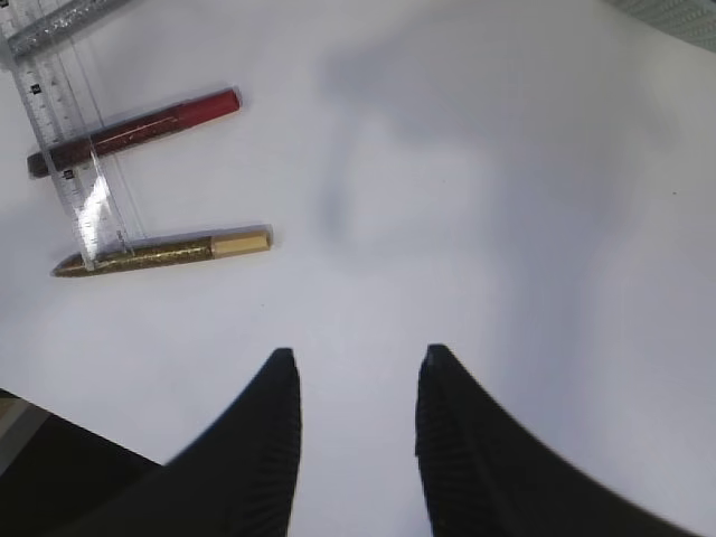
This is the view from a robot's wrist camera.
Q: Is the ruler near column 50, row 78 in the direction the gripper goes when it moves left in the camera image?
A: yes
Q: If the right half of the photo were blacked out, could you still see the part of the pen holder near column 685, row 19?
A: no
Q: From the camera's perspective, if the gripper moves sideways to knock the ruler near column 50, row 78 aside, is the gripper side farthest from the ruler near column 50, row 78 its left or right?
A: right
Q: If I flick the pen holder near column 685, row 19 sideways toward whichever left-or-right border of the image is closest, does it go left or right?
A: right
